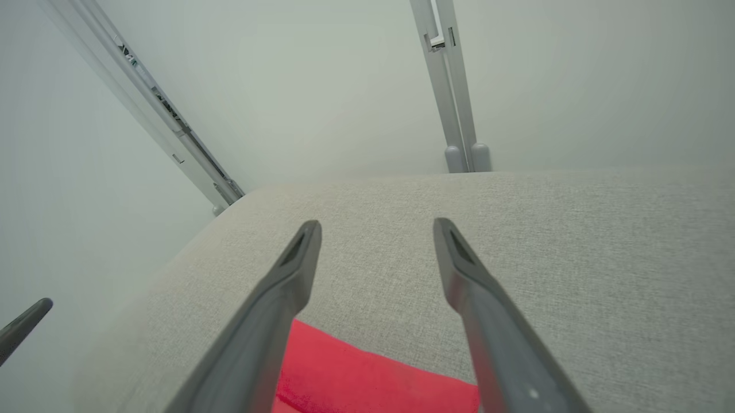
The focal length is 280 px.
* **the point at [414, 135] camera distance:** 0.761 m
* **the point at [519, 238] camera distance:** 0.281 m
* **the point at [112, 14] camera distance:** 0.929 m
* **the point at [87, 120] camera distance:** 0.748 m
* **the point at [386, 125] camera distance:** 0.776 m
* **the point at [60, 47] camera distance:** 0.703 m
